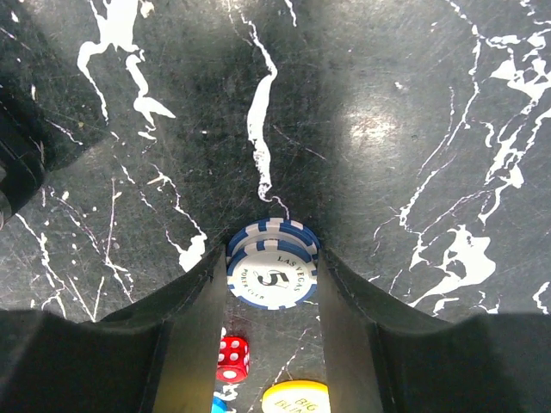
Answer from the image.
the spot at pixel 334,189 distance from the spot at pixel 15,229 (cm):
13.8
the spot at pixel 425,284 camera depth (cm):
16.3
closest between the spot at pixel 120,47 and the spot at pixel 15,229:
spot at pixel 120,47
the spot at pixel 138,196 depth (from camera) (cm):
13.5
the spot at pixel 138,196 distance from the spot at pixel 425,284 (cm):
13.7
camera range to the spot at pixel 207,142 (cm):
12.1
